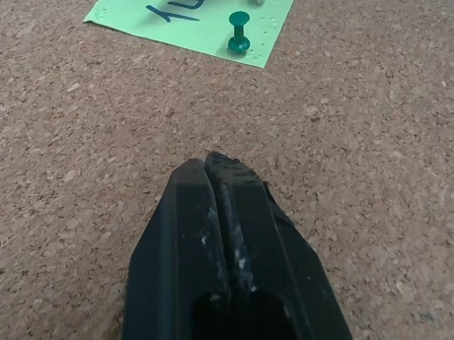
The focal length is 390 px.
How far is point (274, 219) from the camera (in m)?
0.071
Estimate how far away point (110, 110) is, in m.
0.125
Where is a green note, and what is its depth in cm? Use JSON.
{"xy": [185, 12], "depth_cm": 15.8}
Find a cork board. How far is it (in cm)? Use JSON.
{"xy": [27, 130], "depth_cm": 12.0}
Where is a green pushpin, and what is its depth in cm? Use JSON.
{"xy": [239, 43], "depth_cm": 14.0}
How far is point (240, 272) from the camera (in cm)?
6.0
